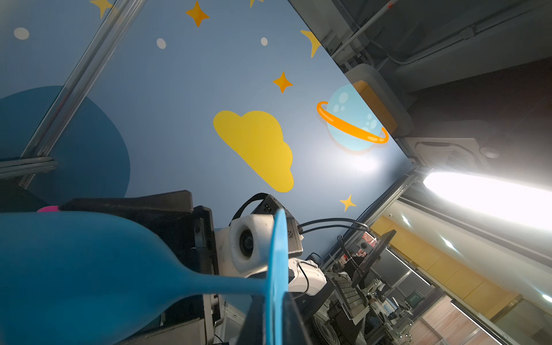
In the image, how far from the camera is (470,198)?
0.555 metres

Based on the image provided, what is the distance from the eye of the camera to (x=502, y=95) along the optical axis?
182.6 cm

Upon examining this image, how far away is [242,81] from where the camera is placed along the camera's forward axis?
61.9 cm

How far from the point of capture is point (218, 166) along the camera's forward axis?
684 mm

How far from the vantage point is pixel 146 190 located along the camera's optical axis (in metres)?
0.677

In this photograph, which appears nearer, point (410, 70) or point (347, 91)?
point (347, 91)

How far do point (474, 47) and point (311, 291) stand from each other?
2.317m

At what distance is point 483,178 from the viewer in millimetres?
526

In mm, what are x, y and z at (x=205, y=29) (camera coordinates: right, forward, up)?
(-195, 568, 444)

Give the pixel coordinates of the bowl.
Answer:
(75, 269)

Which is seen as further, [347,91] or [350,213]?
[350,213]

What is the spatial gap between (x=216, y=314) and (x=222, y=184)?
564 mm

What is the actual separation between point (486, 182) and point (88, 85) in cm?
114.0

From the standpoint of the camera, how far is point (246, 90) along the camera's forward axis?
628 millimetres

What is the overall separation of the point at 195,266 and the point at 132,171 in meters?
0.642

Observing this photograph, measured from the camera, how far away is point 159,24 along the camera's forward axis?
0.551 metres

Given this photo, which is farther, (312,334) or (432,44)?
(432,44)

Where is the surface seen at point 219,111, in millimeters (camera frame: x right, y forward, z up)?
(-171, 635, 245)
